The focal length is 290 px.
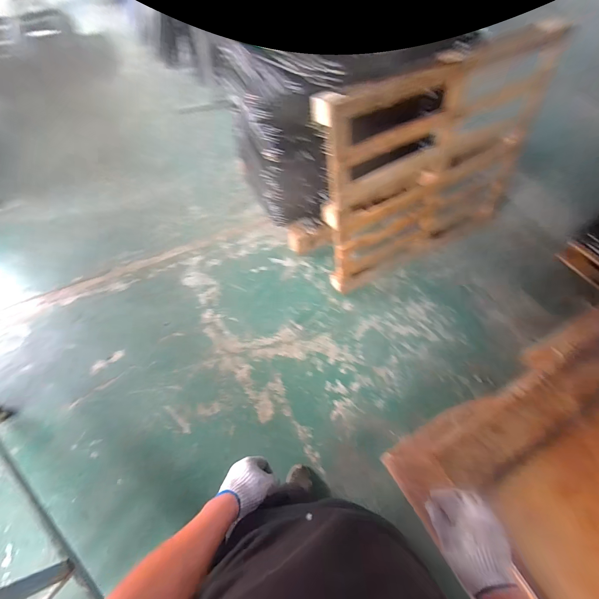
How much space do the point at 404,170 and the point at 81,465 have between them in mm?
2028

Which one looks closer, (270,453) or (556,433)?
(556,433)

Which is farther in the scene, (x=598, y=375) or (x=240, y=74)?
(x=240, y=74)

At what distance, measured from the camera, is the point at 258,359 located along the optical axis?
1564mm

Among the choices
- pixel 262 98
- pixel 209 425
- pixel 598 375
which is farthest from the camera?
pixel 209 425

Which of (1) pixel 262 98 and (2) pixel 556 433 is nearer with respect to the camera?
(2) pixel 556 433

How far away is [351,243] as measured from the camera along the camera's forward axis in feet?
5.322

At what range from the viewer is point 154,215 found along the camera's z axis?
6.514 feet

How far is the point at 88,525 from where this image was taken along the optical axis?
1191 millimetres

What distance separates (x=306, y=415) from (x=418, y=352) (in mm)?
721

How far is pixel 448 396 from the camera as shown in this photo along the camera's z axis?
148.8 centimetres

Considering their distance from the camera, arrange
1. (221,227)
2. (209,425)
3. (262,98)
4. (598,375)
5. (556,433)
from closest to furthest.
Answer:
(556,433) → (598,375) → (262,98) → (209,425) → (221,227)

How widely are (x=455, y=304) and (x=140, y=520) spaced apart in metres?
2.045

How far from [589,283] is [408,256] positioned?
3.443ft

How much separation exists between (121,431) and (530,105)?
2.465m

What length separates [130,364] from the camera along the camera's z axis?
1551mm

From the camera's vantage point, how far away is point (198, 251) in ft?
6.175

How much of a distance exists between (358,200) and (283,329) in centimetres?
80.2

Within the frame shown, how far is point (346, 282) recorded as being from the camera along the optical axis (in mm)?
1717

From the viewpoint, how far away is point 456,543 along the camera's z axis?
47.5 centimetres

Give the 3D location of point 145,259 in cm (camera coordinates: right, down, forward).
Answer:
(-99.3, -25.6, 186.1)

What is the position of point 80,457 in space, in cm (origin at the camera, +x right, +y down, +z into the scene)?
(-99.4, 71.7, 130.7)

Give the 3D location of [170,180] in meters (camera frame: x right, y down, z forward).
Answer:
(-0.989, -0.913, 2.204)
